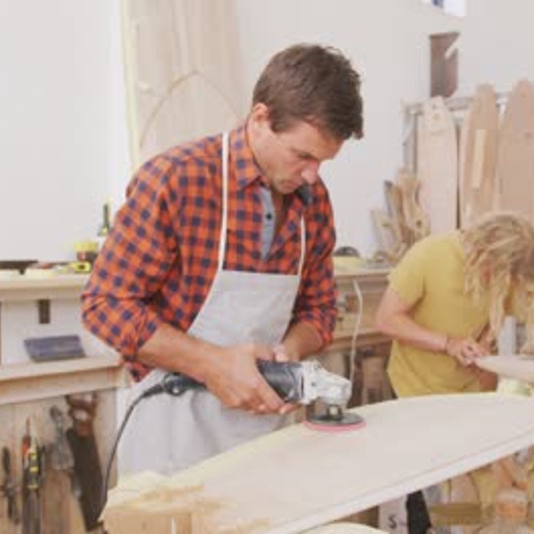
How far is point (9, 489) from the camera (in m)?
2.342
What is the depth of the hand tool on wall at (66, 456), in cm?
246.3
